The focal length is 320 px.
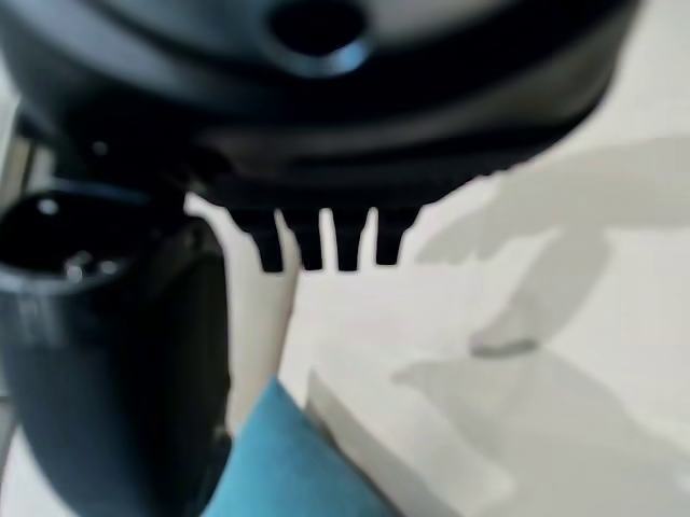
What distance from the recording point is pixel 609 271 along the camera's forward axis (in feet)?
0.755

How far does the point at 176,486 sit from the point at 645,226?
297 mm

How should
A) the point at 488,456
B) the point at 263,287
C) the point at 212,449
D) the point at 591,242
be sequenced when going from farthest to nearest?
the point at 263,287 → the point at 488,456 → the point at 591,242 → the point at 212,449

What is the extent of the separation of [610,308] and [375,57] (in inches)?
10.38

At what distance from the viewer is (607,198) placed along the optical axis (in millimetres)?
237

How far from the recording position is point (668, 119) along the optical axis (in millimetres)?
214

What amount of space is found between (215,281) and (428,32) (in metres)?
0.089

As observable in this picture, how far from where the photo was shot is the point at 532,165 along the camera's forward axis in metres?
0.282

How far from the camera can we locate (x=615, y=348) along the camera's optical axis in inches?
8.73

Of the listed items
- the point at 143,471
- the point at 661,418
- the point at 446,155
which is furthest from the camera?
the point at 661,418

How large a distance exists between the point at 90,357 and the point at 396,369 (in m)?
0.334

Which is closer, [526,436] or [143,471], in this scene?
[143,471]

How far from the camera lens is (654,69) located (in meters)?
0.223

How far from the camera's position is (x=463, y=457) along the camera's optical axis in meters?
0.295

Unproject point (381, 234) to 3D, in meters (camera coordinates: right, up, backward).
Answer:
(0.016, 0.015, -0.134)

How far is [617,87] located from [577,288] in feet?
0.501

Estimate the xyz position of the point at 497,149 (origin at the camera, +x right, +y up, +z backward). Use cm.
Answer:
(2.9, 2.3, -6.1)

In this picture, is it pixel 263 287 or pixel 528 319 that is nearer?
pixel 528 319

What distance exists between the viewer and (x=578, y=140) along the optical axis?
0.841ft

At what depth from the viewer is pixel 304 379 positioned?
51.5cm

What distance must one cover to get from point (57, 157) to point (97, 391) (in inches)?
2.05

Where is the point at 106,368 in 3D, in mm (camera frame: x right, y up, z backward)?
(-53, -22, -73)

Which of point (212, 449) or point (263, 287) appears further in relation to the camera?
point (263, 287)
